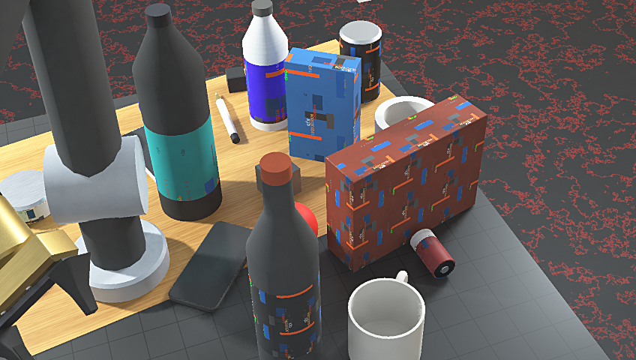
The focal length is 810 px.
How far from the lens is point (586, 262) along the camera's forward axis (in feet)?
6.917

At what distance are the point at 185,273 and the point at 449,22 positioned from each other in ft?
7.099

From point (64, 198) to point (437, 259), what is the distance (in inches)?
18.13

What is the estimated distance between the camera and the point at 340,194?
39.06 inches

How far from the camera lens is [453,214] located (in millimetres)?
1124

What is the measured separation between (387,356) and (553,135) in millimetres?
1748

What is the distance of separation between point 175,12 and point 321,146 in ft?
6.746

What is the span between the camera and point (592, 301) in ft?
6.612

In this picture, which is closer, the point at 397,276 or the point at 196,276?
the point at 397,276

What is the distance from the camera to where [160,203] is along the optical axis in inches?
45.30

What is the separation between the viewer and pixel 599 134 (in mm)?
2491

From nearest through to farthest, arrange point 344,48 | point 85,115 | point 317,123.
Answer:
point 85,115 < point 317,123 < point 344,48

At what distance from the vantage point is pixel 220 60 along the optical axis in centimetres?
284.3

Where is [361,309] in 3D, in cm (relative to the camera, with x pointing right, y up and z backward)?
(5.2, -15.4, -96.7)

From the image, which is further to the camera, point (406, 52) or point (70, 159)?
point (406, 52)

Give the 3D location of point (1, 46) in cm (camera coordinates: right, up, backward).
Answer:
(-28.9, 12.2, -73.9)

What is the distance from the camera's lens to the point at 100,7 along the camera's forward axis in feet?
10.282
